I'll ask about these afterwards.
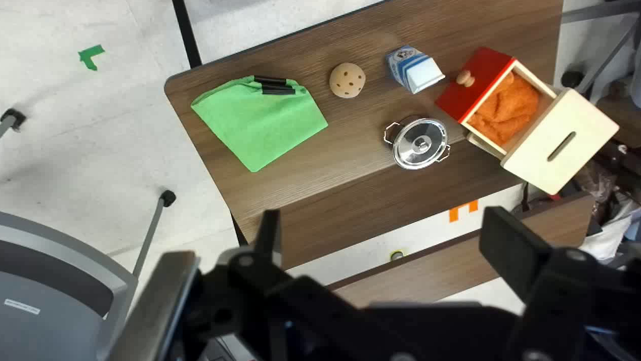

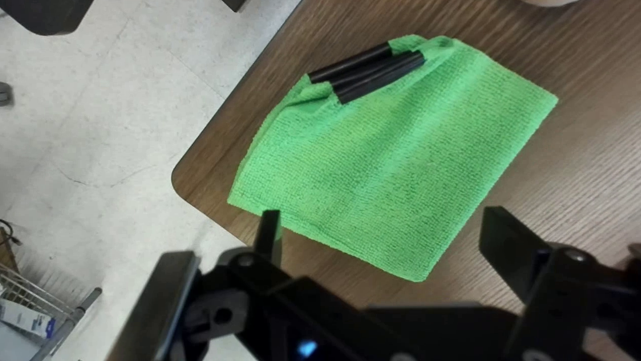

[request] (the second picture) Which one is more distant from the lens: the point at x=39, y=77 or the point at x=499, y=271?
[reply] the point at x=39, y=77
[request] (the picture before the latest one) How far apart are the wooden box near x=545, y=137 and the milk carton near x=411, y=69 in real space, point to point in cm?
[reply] 26.9 centimetres
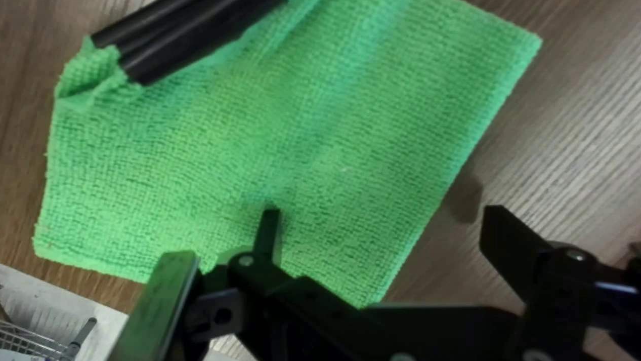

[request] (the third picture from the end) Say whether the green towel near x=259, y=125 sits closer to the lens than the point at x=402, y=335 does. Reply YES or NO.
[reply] NO
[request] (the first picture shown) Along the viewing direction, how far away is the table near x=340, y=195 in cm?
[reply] 69.1 centimetres
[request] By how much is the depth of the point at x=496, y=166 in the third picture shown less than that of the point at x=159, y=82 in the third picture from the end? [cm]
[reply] 103.6 centimetres
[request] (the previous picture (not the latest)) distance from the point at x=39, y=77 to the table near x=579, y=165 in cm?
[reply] 114.2 centimetres
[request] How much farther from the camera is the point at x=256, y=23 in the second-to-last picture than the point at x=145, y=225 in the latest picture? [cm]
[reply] 70.4 centimetres
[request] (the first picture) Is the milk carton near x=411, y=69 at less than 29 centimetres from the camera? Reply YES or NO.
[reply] NO
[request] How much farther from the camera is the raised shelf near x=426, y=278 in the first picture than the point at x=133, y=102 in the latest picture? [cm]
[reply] 69.1 centimetres
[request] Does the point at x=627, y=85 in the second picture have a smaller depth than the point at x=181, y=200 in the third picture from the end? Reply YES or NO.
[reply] YES
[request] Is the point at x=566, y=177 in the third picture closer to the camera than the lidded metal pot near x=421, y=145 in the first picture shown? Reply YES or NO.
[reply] YES
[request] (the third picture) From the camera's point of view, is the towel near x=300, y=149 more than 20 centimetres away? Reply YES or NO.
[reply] NO
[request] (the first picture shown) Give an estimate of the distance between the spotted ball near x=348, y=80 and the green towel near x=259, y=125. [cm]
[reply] 15.8 centimetres
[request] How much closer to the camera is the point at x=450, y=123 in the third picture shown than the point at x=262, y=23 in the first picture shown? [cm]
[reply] 104.7 centimetres
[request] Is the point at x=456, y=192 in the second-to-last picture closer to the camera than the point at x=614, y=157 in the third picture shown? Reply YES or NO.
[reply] NO
